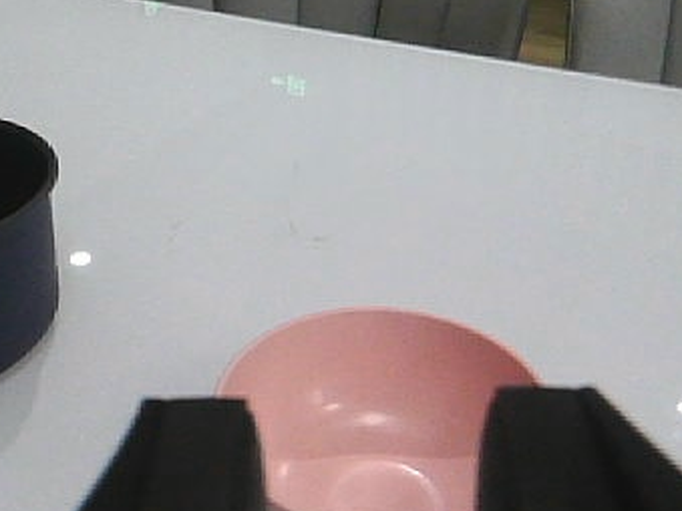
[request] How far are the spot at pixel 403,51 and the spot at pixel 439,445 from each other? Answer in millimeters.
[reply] Straight line: 577 millimeters.
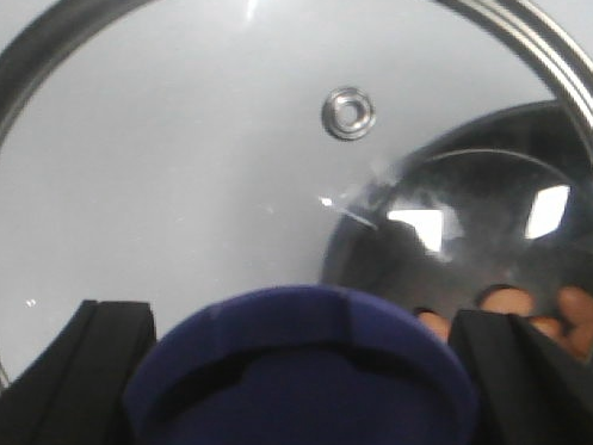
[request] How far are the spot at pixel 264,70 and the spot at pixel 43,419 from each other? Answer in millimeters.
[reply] Straight line: 239 millimeters.
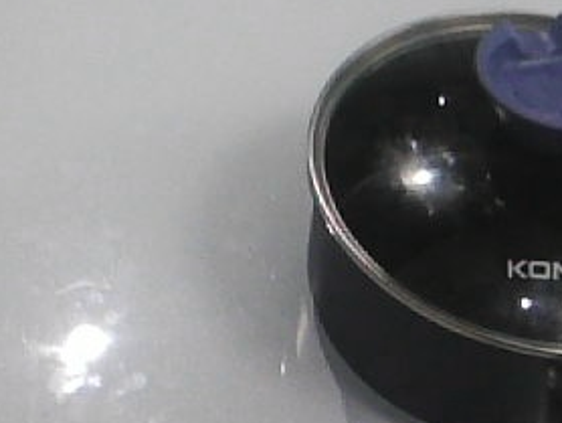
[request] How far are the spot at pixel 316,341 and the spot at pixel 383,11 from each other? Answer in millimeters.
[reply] Straight line: 218 millimeters.
